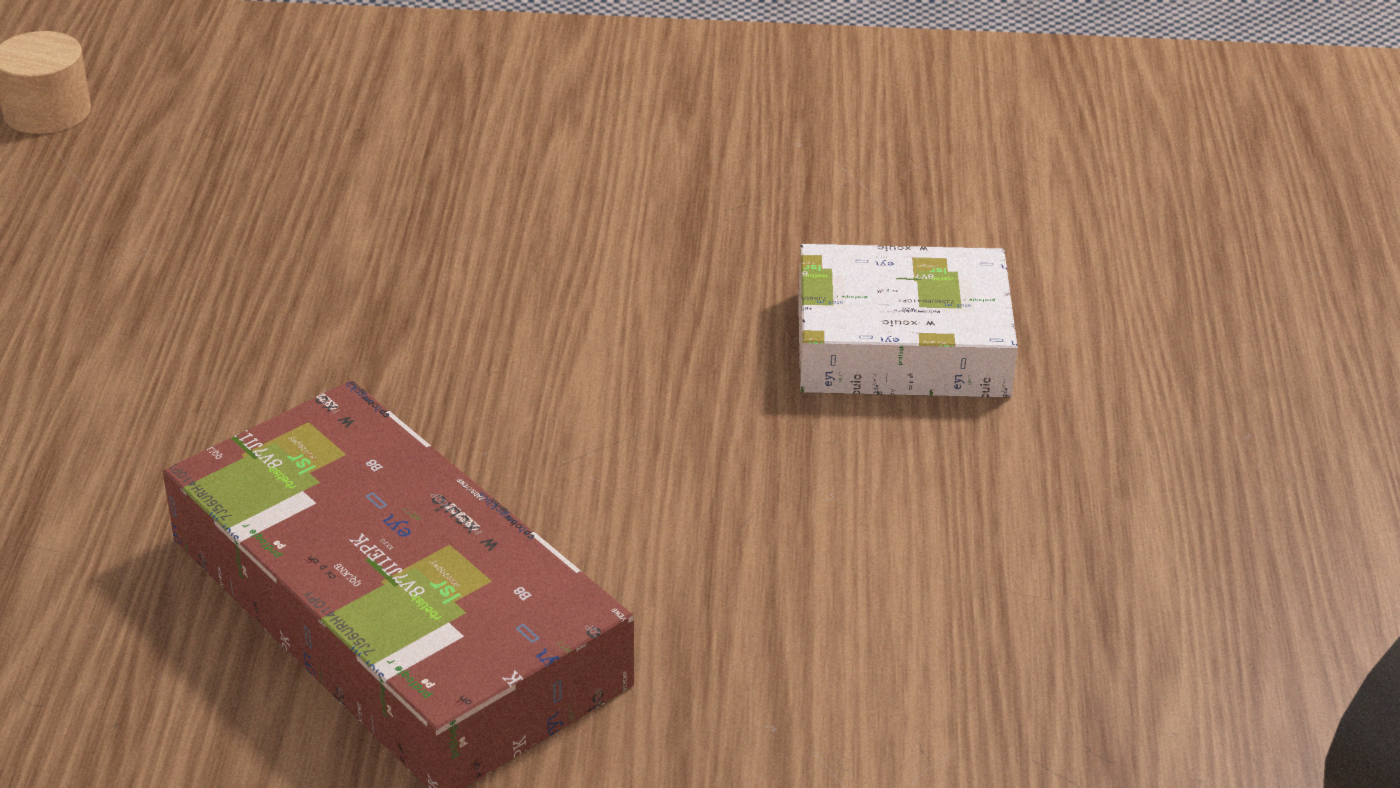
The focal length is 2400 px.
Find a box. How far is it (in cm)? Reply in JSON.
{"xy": [905, 321], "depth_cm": 101.5}
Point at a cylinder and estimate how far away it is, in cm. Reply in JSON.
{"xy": [43, 82], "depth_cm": 115.2}
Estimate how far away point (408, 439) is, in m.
0.935
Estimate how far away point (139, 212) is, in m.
1.119
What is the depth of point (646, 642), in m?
0.902
